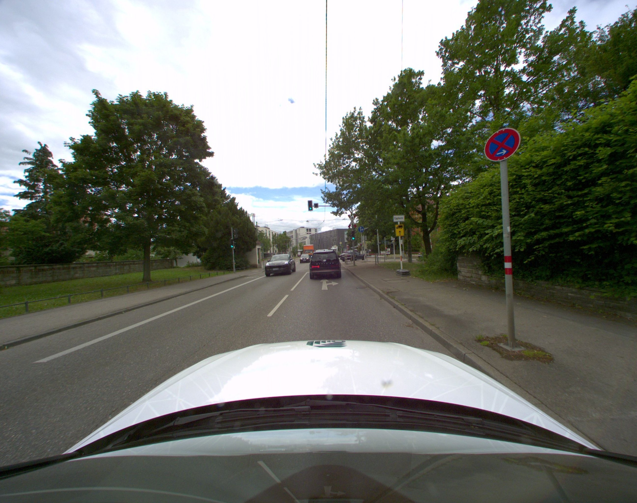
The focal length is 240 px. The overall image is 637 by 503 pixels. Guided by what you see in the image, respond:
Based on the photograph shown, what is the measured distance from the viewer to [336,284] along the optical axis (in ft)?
37.0

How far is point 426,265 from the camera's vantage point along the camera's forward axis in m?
10.9

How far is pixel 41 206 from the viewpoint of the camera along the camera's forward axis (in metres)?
16.8

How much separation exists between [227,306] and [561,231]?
8.13m

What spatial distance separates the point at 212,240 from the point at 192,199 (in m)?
12.0

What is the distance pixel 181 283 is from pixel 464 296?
1547 cm

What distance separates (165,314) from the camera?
7020 mm

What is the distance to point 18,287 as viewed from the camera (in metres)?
14.4

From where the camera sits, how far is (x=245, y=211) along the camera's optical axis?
93.7 feet

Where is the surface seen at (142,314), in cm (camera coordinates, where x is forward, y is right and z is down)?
(743, -562, 196)

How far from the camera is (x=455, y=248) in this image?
8.43m

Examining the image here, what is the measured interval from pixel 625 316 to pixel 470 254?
4.45 m

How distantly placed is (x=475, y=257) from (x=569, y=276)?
9.85 ft

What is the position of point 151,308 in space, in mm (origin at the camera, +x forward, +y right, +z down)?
(8190, -5911, 1996)

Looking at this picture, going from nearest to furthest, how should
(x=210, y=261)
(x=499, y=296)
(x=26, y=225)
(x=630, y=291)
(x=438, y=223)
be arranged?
(x=630, y=291), (x=499, y=296), (x=438, y=223), (x=26, y=225), (x=210, y=261)

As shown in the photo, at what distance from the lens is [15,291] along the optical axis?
12716 millimetres

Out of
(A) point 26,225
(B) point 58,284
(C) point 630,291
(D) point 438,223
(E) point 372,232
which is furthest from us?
(E) point 372,232

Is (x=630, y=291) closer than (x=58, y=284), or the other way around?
(x=630, y=291)

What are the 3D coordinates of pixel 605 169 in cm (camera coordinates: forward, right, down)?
(368, 437, -123)

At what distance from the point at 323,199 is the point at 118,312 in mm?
13111

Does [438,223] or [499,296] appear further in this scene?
[438,223]

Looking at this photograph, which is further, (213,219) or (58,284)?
(213,219)

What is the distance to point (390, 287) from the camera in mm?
9036
